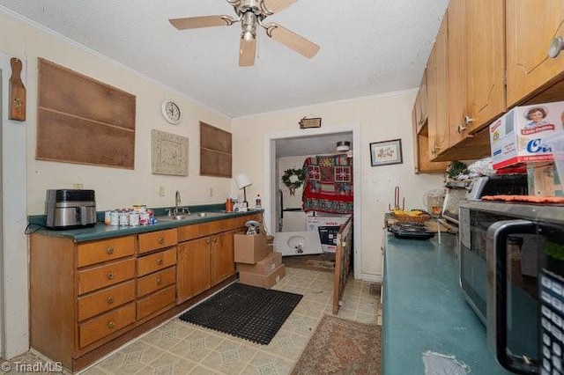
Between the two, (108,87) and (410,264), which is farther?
(108,87)

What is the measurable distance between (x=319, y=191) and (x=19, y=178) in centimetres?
444

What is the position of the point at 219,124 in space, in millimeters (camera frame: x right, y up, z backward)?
(-956, 969, -3484)

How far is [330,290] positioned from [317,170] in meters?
3.03

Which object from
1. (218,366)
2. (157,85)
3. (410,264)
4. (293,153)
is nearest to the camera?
(410,264)

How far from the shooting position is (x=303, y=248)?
163 inches

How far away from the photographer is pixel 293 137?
11.2 ft

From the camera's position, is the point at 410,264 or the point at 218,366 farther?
the point at 218,366

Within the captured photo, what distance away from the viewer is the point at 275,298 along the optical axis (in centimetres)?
237

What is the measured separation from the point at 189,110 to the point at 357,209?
8.38 ft

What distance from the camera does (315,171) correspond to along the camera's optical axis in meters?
5.20

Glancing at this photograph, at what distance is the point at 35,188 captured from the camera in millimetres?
1646

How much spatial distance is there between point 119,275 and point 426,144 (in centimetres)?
299

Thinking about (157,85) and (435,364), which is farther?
(157,85)

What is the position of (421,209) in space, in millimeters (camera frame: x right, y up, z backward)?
(1636, -263, -2652)

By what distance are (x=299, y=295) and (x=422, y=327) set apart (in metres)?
2.07

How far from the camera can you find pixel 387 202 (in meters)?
2.86

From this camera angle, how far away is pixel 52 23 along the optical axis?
5.44ft

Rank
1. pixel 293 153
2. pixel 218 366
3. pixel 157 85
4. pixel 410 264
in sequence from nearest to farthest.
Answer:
1. pixel 410 264
2. pixel 218 366
3. pixel 157 85
4. pixel 293 153

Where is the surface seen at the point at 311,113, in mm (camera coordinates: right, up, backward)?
(420, 1060, -3225)

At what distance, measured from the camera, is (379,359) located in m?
1.54

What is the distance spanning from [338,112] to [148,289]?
2.90 meters

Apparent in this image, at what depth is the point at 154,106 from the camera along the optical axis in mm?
2518
